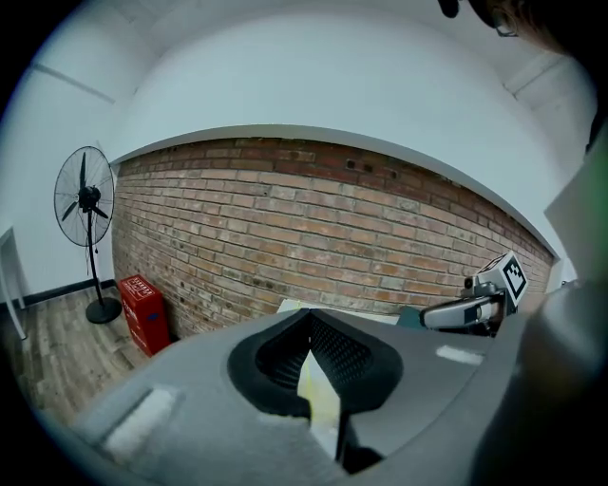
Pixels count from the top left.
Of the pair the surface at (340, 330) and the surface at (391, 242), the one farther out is the surface at (391, 242).
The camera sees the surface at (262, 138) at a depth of 23 in.
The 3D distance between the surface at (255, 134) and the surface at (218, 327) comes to 40 in.
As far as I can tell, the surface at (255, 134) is 20 in from the camera.
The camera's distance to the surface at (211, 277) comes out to 26 in.
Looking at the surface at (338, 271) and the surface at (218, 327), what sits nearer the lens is the surface at (338, 271).
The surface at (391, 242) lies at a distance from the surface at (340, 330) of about 23 in.
